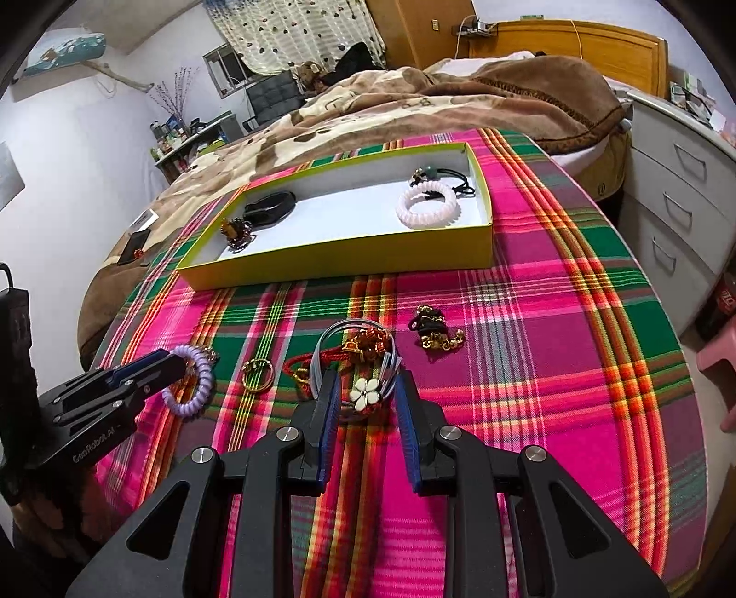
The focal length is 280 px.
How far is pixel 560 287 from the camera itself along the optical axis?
0.467ft

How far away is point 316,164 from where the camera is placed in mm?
393

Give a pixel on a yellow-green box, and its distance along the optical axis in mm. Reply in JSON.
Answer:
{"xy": [349, 258], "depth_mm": 185}

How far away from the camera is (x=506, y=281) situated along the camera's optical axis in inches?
6.20

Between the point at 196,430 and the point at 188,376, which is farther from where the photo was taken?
the point at 188,376

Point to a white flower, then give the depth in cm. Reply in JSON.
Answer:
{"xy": [365, 390], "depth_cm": 12.4}

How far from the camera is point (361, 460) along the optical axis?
0.118 metres

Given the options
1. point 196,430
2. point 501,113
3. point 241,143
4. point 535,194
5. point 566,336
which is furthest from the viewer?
point 241,143

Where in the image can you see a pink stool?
(722, 368)

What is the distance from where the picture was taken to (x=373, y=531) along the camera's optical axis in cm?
9.4

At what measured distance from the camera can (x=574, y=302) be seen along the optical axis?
0.436 ft

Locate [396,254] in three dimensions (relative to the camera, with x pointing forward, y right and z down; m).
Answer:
(0.174, 0.019, -0.034)

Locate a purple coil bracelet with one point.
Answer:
[193,382]

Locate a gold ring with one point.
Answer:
(257, 373)

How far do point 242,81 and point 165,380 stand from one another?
9.400 feet

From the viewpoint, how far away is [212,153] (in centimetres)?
125.6

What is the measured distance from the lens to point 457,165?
0.815 feet

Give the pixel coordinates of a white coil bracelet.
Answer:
(428, 204)

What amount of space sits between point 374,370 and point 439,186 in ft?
0.549

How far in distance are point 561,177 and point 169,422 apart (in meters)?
0.410

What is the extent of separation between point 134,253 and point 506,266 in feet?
2.870

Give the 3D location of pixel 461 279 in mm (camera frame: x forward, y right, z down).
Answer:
(170, 60, -18)

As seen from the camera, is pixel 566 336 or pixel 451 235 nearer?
pixel 566 336
